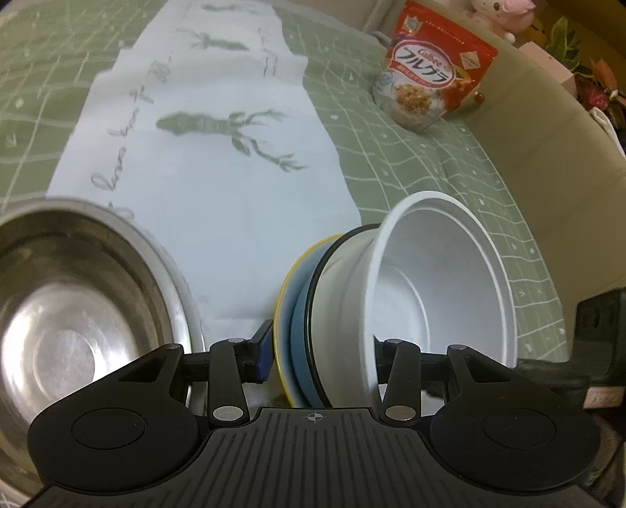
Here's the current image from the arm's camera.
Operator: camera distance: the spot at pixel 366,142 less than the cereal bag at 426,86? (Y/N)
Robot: Y
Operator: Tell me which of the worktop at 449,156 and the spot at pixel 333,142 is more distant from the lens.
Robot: The worktop at 449,156
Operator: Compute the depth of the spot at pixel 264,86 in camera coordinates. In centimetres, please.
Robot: 35.8 centimetres
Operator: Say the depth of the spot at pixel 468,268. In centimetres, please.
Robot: 16.9 centimetres
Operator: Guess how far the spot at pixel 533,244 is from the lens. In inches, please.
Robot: 20.4 inches
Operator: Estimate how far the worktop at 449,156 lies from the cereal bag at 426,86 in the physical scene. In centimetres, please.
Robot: 14.3 centimetres
